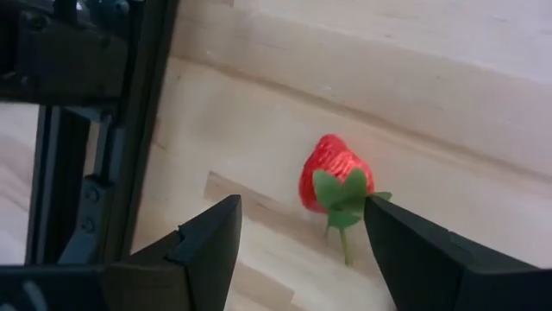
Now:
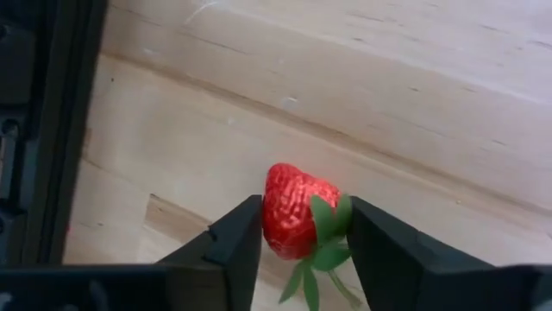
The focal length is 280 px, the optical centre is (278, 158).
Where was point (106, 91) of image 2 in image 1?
[173, 86]
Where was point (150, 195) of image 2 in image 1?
[209, 173]
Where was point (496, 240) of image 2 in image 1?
[512, 206]
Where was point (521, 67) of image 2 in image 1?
[533, 54]
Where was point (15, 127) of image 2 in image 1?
[109, 116]
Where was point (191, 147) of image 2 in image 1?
[244, 131]
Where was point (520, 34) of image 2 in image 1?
[531, 26]
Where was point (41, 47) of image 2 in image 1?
[130, 52]
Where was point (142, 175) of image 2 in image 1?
[202, 156]
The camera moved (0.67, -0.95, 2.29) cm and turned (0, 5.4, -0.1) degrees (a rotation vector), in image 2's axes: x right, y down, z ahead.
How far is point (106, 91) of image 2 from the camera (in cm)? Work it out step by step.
In image 1: (173, 86)
Lens distortion: small
Corrected for the turn = (173, 86) rotated by (0, -5.4, 0.1) degrees = (142, 83)
Parallax in x = 142 - 106 = 36 px
Pixels from centre = 142 - 278 = -136 px
Depth = (focal length * move right - pixels from centre * move ahead) / parallax = (280 * 0.67 - (-136) * 2.29) / 36 = (187.6 - (-311.44)) / 36 = 499.04 / 36 = 13.9 cm
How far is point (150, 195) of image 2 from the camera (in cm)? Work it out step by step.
In image 1: (209, 173)
Lens distortion: small
Corrected for the turn = (209, 173) rotated by (0, -5.4, 0.1) degrees = (180, 173)
Parallax in x = 180 - 150 = 30 px
Pixels from centre = 180 - 278 = -98 px
Depth = (focal length * move right - pixels from centre * move ahead) / parallax = (280 * 0.67 - (-98) * 2.29) / 30 = (187.6 - (-224.42)) / 30 = 412.02 / 30 = 13.7 cm
